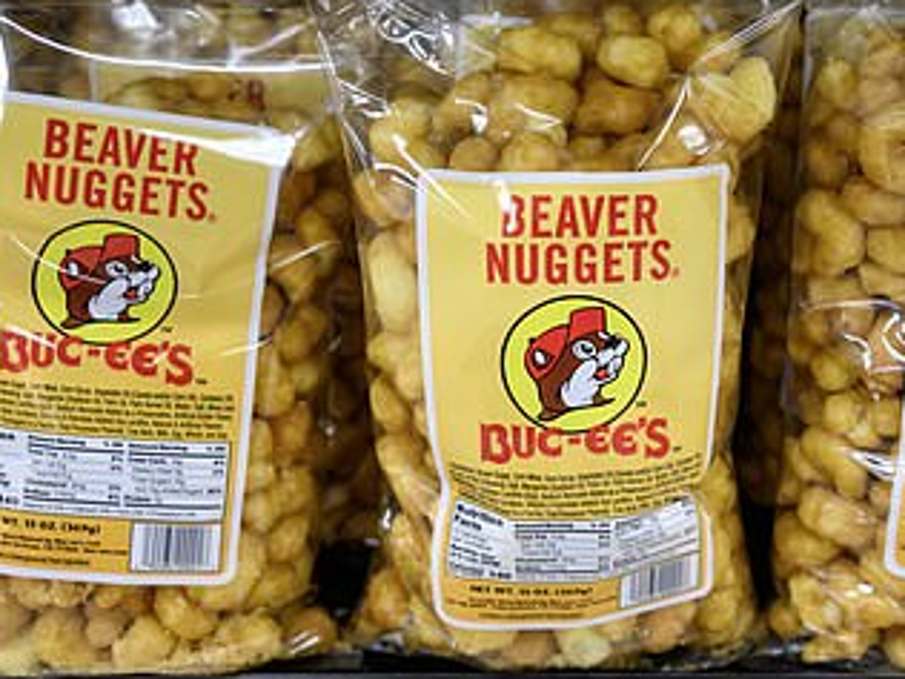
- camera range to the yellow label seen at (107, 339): 103.3 centimeters
